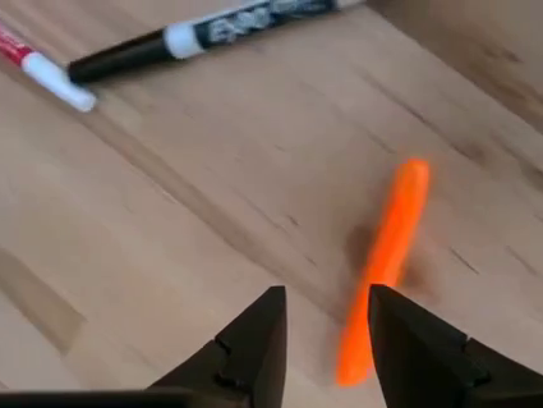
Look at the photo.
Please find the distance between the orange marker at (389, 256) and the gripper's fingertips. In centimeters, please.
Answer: 4.1 centimeters
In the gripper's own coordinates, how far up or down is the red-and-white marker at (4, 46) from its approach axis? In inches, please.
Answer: 2.6 inches up
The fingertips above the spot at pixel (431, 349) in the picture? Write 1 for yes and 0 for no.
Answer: 1
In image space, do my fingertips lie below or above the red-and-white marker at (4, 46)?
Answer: below
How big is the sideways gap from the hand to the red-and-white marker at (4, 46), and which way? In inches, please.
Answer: 4.9 inches to the left
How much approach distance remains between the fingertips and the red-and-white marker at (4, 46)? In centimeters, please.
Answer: 8.3 centimeters
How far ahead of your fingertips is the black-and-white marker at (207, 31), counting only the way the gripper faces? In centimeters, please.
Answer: 5.7 centimeters
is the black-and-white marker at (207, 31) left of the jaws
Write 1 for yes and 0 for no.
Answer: 1
